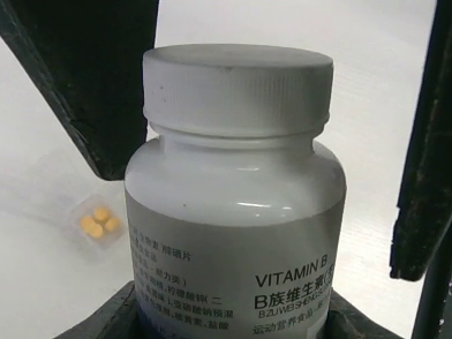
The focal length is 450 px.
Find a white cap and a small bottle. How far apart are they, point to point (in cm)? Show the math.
White cap: at (242, 91), depth ≈ 7.9 cm
Small bottle: at (234, 195), depth ≈ 8.4 cm
Offset across the image ≈ 1.8 cm
Depth offset = 8.4 - 7.9 = 0.5 cm
Distance = sqrt(offset across the image^2 + depth offset^2) = sqrt(1.8^2 + 0.5^2) = 1.9 cm
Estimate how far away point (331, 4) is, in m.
0.408
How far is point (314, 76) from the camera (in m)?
0.083
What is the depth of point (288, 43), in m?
0.394
